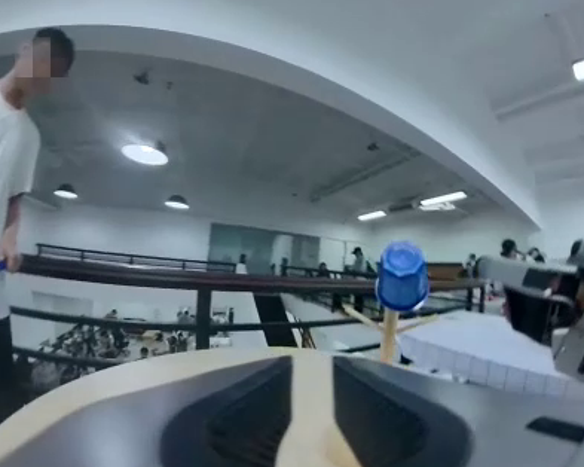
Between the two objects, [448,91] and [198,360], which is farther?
[448,91]

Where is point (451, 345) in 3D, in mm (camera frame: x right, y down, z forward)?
(631, 450, 702)

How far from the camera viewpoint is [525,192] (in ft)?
8.861

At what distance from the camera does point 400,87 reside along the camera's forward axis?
1471 millimetres

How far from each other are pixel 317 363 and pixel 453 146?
2.117m

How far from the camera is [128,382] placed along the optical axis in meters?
0.414

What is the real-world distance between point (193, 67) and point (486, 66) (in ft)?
11.834

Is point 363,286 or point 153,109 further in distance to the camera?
point 153,109

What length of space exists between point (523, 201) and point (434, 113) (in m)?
2.792

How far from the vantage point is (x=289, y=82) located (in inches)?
48.89

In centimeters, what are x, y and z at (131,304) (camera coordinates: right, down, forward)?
(-423.0, 176.6, 514.3)

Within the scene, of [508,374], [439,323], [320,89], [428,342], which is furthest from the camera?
[320,89]

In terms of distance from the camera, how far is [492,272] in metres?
0.174

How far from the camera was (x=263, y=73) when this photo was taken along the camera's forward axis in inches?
46.70

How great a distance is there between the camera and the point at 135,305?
518.3 centimetres

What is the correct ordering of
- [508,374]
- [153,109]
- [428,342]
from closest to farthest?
1. [508,374]
2. [428,342]
3. [153,109]

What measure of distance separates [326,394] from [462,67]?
3.624 meters

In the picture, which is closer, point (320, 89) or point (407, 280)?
point (407, 280)

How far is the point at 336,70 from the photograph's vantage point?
1.226 metres

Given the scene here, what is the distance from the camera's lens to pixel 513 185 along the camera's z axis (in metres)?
2.391

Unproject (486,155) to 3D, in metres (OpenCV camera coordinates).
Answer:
(2.270, -0.977, 2.027)

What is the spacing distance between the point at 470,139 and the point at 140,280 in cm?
296.1

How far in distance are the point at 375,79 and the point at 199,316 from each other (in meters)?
1.798
